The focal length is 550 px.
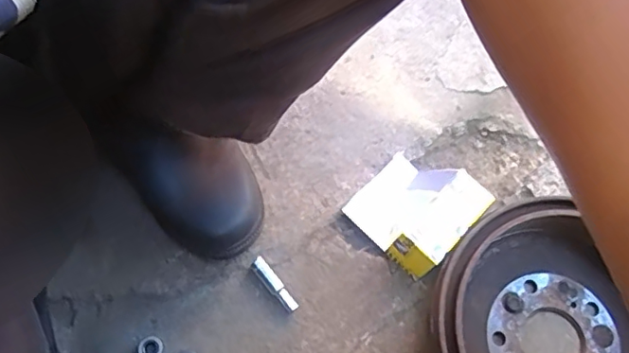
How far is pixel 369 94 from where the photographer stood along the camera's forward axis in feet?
2.198

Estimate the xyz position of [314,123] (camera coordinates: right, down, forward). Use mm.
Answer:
(-1, -62, 649)

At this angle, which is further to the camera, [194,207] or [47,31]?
[194,207]

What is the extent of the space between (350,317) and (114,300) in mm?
242

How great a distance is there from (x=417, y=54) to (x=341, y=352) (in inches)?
14.72

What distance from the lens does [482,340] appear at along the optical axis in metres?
0.560

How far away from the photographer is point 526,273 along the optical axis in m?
0.587

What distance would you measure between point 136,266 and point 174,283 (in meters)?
0.044

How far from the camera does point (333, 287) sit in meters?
0.582

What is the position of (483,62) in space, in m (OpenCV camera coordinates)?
(0.217, -0.146, 0.710)

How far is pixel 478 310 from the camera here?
56.8 cm

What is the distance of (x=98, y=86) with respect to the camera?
447 mm

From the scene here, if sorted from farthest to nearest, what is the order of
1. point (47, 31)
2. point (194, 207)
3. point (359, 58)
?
point (359, 58), point (194, 207), point (47, 31)

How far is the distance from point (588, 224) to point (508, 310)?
442 mm

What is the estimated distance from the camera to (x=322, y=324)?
0.565 metres

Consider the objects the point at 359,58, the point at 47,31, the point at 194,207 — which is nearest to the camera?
the point at 47,31

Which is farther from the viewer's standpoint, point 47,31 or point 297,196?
point 297,196

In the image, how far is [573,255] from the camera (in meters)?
0.599

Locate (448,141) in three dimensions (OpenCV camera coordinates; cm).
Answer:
(16.1, -4.2, 66.3)

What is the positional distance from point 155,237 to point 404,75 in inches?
13.83

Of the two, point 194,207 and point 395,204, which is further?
point 395,204

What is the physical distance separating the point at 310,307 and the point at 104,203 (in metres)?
0.240

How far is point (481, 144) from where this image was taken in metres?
0.670
